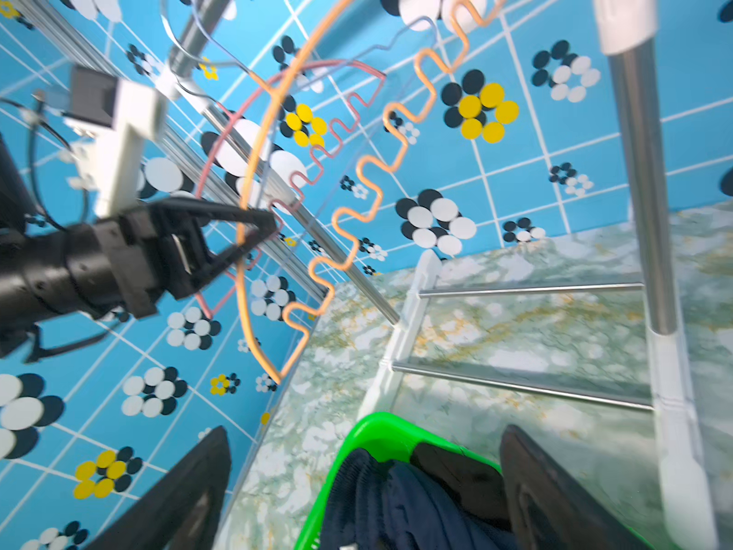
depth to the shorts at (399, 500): 33.3 centimetres
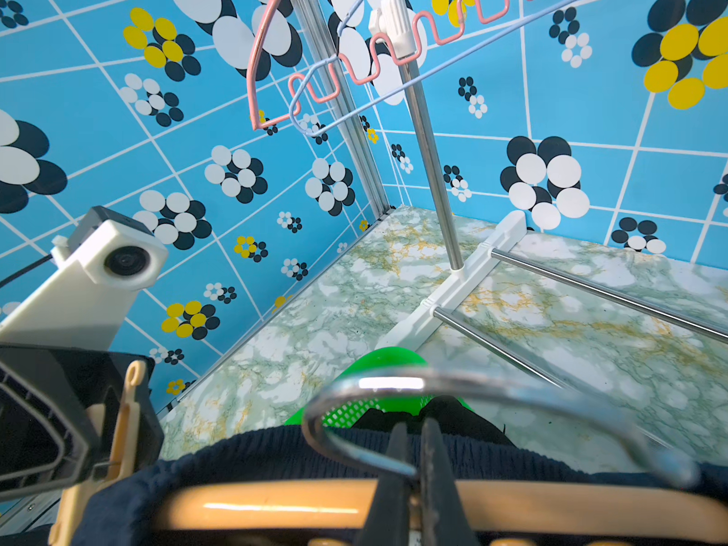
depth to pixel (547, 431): 34.4 centimetres
